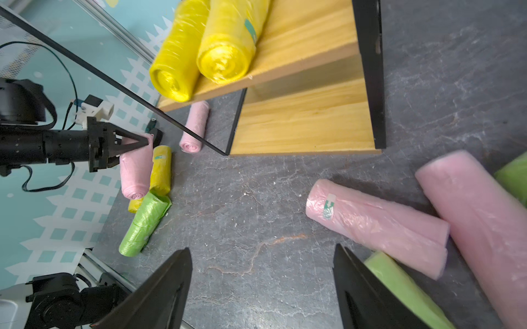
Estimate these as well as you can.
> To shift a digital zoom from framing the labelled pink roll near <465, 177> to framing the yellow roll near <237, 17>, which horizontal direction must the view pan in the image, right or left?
Left
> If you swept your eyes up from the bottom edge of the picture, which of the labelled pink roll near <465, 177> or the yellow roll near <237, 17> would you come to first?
The labelled pink roll
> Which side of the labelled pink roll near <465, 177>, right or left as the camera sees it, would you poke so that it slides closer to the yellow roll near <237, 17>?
Right
